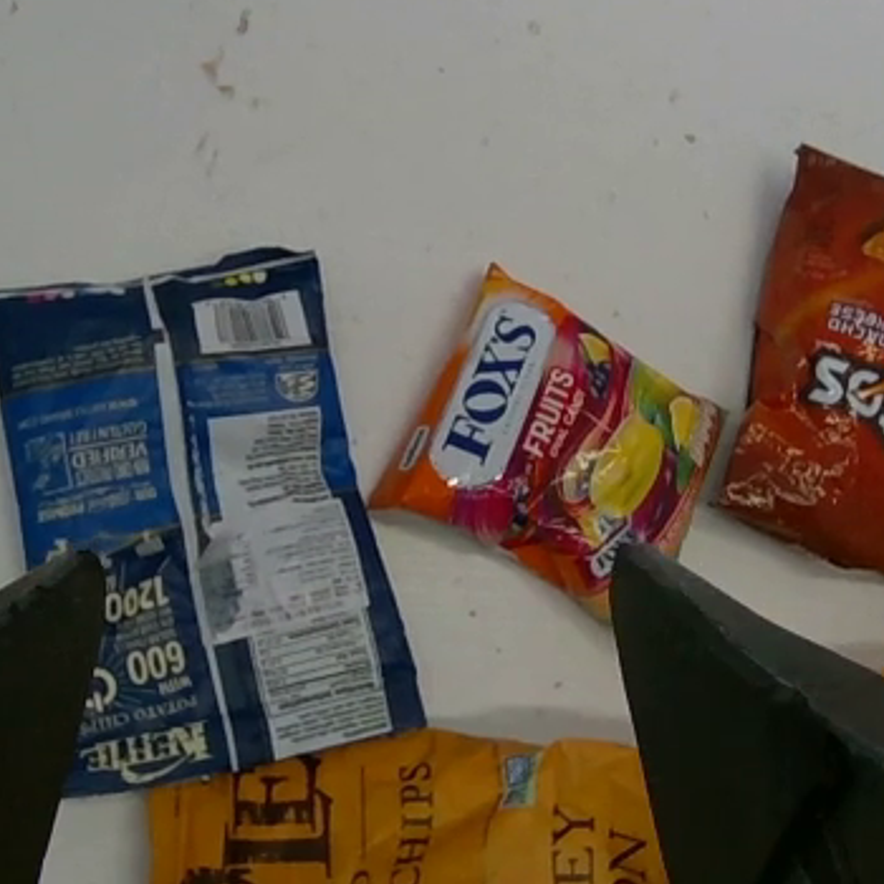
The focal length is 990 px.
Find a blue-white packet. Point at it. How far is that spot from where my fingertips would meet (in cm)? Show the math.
Where the fingertips would meet: pixel (358, 555), depth: about 14.8 cm
Blue-white packet: pixel (213, 680), depth: about 38.8 cm
Forward = object depth - fingertip depth = 38.8 - 14.8 = 24.0 cm
Right of the fingertips: about -7.1 cm
Down from the fingertips: about 9.0 cm
Distance = sqrt(forward^2 + right^2 + down^2) = sqrt(24.0^2 + (-7.1)^2 + 9.0^2) = 26.6 cm
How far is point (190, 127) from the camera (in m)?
0.465
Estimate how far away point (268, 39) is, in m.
0.489
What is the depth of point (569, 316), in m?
0.471
